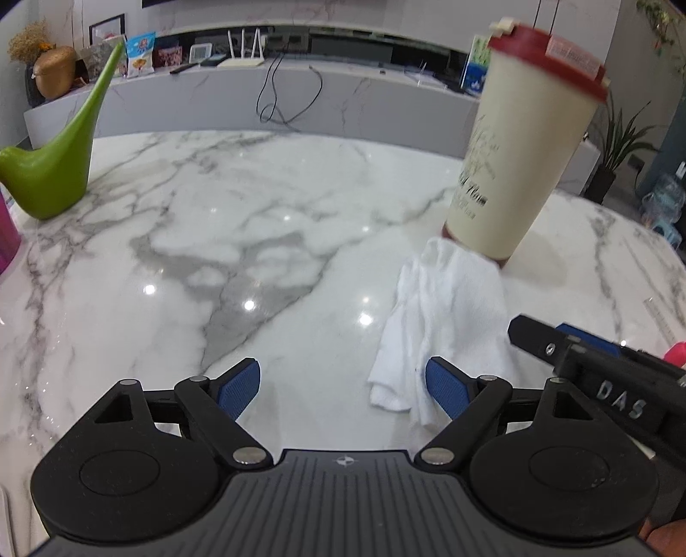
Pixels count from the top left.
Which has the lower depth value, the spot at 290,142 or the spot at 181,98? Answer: The spot at 290,142
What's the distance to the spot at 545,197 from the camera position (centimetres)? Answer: 18.8 cm
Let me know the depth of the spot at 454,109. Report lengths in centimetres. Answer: 111.6 cm
